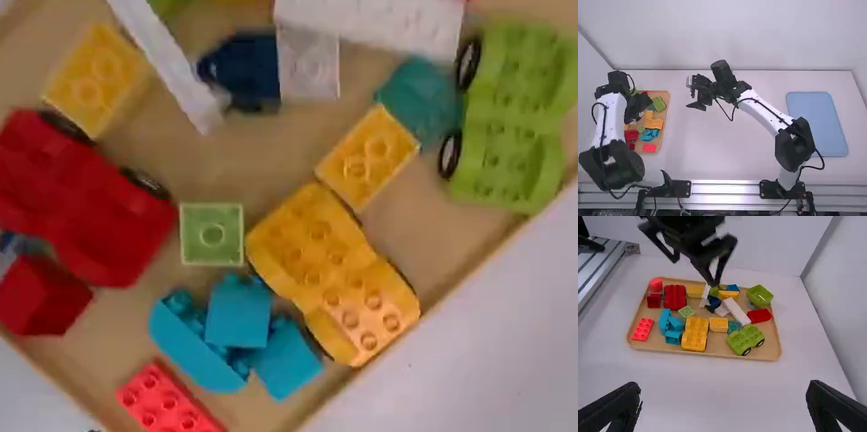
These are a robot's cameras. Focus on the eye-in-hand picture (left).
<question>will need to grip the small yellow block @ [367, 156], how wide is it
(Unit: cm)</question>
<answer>3.3</answer>
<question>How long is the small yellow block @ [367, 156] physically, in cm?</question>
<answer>4.8</answer>
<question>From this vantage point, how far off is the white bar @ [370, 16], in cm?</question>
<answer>23.8</answer>
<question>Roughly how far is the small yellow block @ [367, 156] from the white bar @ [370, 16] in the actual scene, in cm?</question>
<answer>6.9</answer>
